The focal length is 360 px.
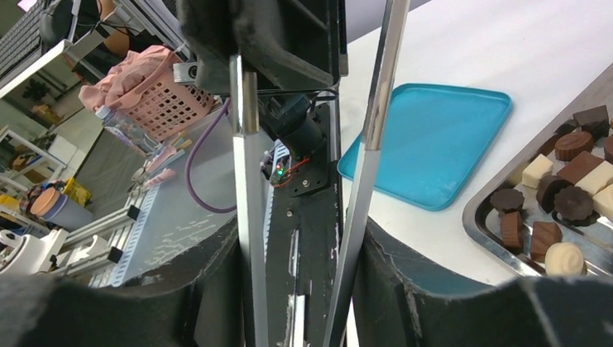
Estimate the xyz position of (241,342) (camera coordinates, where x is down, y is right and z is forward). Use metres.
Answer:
(0.051, -0.020, 0.107)

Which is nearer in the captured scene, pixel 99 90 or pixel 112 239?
pixel 112 239

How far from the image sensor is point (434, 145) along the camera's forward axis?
467mm

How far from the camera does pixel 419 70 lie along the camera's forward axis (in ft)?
1.905

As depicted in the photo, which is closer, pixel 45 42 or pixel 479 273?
pixel 479 273

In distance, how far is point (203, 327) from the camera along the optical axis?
0.224 ft

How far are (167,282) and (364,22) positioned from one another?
78.4 cm

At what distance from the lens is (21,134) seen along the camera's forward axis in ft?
14.304

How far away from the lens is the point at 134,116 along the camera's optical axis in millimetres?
894

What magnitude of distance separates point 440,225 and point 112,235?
732mm

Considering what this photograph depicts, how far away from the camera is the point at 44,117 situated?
15.378 feet

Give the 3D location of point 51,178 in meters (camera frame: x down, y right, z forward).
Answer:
(0.053, -2.988, 4.142)

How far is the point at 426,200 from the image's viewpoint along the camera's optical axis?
0.426 m

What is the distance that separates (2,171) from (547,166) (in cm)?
520.8

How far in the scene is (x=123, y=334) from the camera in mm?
46

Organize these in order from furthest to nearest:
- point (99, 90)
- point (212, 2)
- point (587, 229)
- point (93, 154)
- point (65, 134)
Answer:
point (65, 134)
point (93, 154)
point (99, 90)
point (587, 229)
point (212, 2)

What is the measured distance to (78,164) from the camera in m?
4.130

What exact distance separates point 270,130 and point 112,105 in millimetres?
538

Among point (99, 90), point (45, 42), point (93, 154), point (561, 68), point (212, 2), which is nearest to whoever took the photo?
point (212, 2)

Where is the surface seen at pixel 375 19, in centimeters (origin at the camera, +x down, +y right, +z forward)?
(-32.6, 14.7, 75.2)

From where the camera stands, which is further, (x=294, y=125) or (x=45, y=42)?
(x=45, y=42)

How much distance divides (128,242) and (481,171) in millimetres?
693
